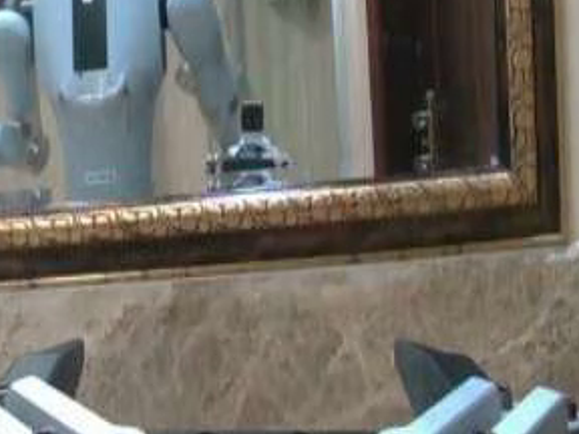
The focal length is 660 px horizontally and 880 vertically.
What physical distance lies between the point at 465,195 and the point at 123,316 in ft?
1.01

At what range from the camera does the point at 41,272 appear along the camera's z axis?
1.854ft

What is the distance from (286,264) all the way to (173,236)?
3.93 inches

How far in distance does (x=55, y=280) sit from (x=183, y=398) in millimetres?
139

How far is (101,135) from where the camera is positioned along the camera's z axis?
1348mm

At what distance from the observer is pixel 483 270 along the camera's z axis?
593 millimetres

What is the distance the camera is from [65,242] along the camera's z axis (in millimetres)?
559

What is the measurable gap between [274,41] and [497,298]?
1867 millimetres

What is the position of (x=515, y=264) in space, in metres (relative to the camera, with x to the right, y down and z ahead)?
(0.191, 0.029, 0.594)

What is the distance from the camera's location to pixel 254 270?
58.0 cm

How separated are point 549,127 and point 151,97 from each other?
3.128 feet

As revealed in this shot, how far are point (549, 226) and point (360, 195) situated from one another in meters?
0.17

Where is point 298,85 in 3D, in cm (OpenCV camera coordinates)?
(2.8, -35.3, 233.8)

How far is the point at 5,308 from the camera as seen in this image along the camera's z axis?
574 mm

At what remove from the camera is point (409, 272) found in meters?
0.59

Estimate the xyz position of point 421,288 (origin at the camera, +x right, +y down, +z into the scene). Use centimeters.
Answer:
(11.1, 4.5, 59.0)

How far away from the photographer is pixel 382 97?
161.6 centimetres

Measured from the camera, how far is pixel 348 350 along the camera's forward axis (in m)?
0.59
